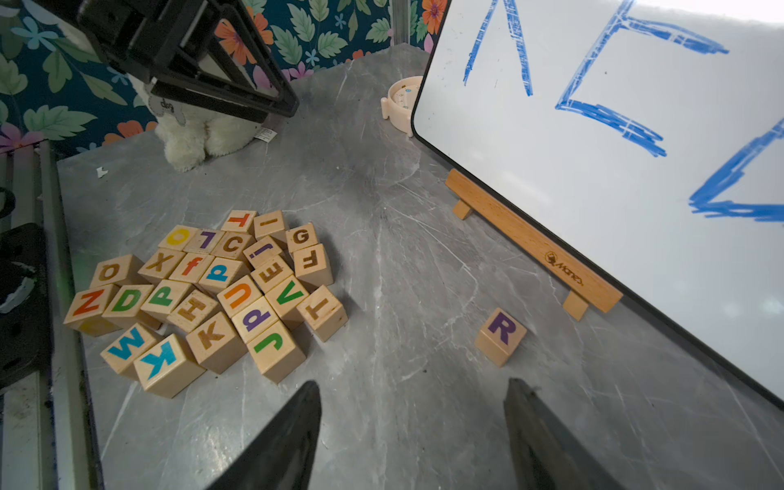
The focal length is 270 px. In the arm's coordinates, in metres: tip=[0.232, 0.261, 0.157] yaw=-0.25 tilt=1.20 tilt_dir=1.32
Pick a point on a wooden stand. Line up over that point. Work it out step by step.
Wooden stand: at (592, 290)
Where the gripper would land: (405, 455)
Error right in the image: about 0.151 m
Error up in the image: about 0.095 m
Image right, in the arm's axes = (cos(yaw), sin(yaw)) = (cos(-0.25), sin(-0.25)) = (0.969, -0.247)
Image up, in the arm's axes = (-sin(yaw), cos(yaw)) = (0.247, 0.969)
Move = error right * image right + error up * image up = 0.151 * (0.969, -0.247) + 0.095 * (0.247, 0.969) = (0.170, 0.055) m
Target = tip + move = (0.232, 0.261) + (0.170, 0.055) = (0.402, 0.316) m
Distance to move = sqrt(0.170^2 + 0.055^2) = 0.179 m
Lined up before moving (within 0.02 m)? 0.179 >= 0.02, so no
